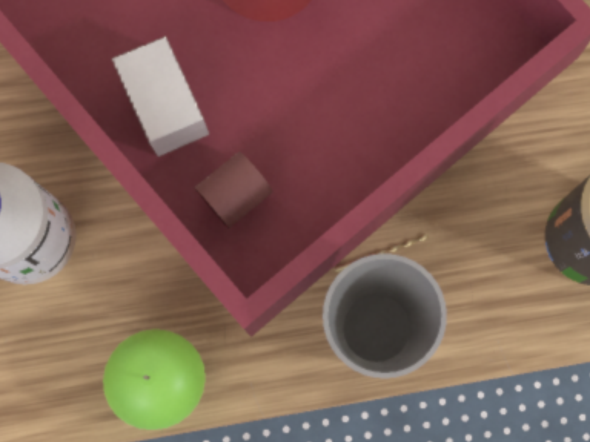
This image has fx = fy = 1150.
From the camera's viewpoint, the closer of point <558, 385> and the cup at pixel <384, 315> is the cup at pixel <384, 315>.
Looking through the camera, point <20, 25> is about 31.6 inches away.
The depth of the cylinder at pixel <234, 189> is 29.3 inches.
